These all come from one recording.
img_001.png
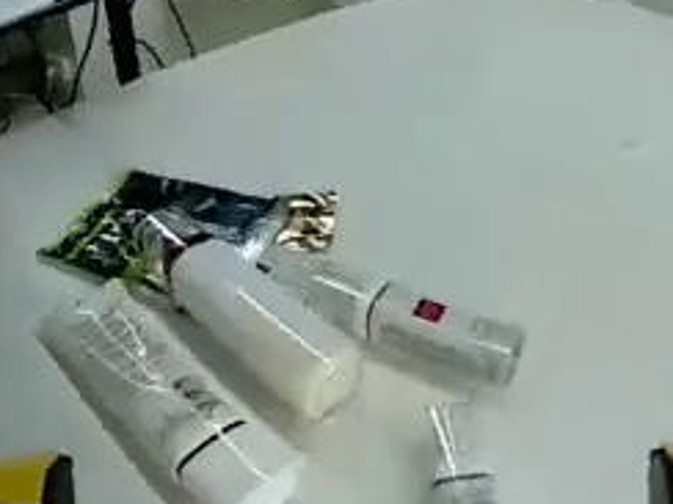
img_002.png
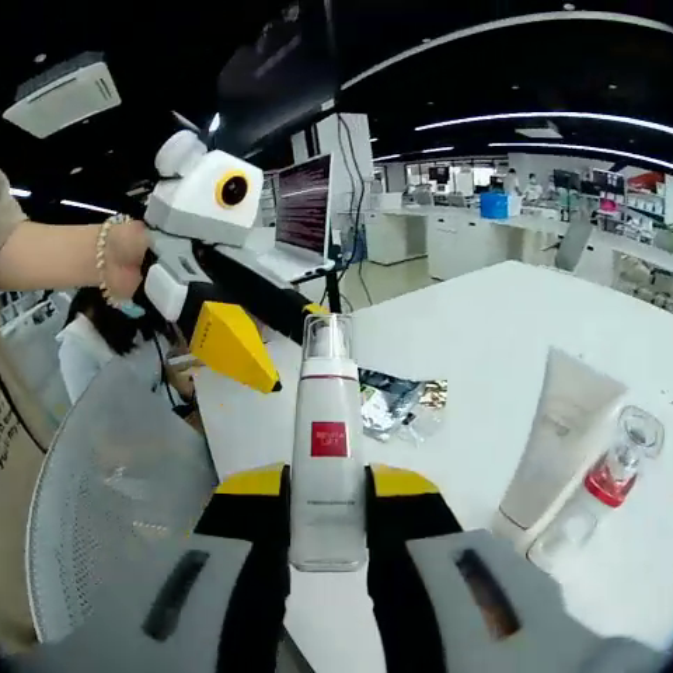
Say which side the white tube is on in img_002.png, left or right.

right

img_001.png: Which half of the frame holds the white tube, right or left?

left

